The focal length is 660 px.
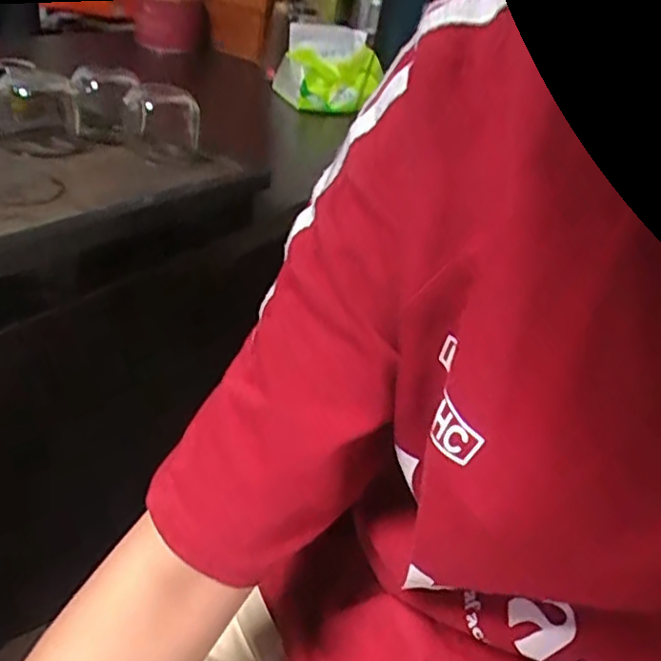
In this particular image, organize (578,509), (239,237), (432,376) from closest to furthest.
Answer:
1. (578,509)
2. (432,376)
3. (239,237)

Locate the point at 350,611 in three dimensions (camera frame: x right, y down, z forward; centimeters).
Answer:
(1.2, 17.0, 40.1)

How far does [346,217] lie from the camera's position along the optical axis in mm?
253

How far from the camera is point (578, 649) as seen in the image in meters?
0.260

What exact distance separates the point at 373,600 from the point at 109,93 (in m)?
0.444

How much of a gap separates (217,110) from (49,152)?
380 mm

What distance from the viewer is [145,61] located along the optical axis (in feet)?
3.033

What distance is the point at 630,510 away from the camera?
201 mm

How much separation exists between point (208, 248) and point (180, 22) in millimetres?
677

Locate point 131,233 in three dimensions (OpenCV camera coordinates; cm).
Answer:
(-13.1, -6.4, 43.7)

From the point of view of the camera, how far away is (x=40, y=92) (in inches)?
20.36

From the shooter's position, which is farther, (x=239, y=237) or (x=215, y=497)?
(x=239, y=237)

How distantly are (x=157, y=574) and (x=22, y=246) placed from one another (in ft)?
0.664

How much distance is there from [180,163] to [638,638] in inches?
17.02

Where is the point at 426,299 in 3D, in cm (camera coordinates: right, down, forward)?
(3.6, -1.2, 25.2)

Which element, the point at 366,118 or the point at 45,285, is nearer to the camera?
the point at 366,118

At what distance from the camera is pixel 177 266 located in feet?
1.596

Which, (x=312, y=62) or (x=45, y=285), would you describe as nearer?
(x=45, y=285)

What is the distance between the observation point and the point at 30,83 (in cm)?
51.5

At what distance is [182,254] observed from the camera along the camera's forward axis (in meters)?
0.487

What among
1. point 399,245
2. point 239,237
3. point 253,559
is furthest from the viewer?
point 239,237

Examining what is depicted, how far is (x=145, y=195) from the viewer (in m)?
0.460

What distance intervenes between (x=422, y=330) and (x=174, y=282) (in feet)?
0.910
